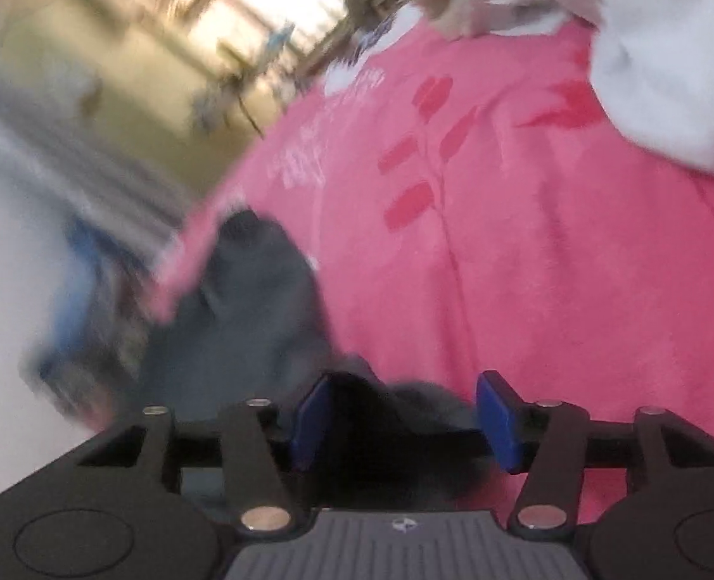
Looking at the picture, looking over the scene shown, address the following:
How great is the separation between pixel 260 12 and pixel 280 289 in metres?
3.111

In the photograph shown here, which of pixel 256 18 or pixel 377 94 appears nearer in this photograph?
pixel 377 94

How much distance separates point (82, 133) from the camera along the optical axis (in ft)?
5.160

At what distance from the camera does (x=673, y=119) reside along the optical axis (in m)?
0.167

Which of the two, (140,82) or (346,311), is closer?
(346,311)

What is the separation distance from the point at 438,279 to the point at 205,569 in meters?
0.226

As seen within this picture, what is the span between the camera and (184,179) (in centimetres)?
189.1

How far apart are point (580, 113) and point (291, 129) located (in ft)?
1.671

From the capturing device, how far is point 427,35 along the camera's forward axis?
49.5cm

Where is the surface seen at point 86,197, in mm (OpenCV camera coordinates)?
(-1042, -338, 1571)

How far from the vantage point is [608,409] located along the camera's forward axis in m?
0.151

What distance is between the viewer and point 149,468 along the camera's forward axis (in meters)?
0.068

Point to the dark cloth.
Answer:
(384, 405)

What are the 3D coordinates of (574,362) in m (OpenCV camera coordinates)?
(0.086, 0.030, 0.172)

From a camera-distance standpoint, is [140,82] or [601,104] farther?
[140,82]

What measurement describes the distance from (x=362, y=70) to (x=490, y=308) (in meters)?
0.484

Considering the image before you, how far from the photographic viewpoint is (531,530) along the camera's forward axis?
5.4 cm

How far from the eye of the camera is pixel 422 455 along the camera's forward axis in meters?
0.146
